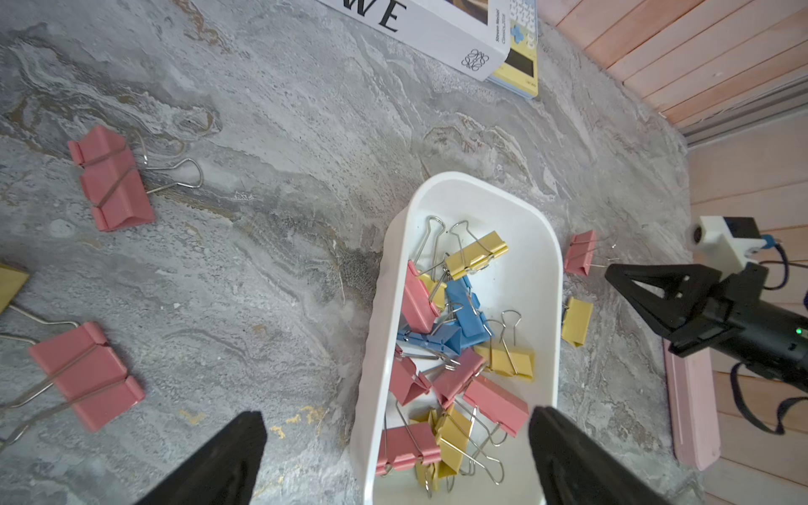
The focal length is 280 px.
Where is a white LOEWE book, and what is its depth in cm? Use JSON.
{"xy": [455, 30], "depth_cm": 25.9}
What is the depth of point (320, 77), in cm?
23.7
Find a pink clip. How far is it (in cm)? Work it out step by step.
Position in the image: (501, 405)
Edges: (488, 417), (506, 390)
Span in pixels = √((506 - 488)² + (417 - 390)²) = 32 px
Physical span ≈ 2.9 cm
Depth = focal length × physical span / span in pixels = 280 × 2.9 / 32 = 25.4 cm
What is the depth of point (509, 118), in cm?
33.4
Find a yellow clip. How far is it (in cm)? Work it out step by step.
Position in the image: (579, 309)
Edges: (571, 343), (581, 300)
Span in pixels = √((581 - 571)² + (343 - 300)²) = 44 px
Physical span ≈ 5.1 cm
Depth = focal length × physical span / span in pixels = 280 × 5.1 / 44 = 32.5 cm
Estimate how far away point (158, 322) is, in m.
0.175
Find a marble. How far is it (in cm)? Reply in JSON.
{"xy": [315, 116], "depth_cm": 23.1}
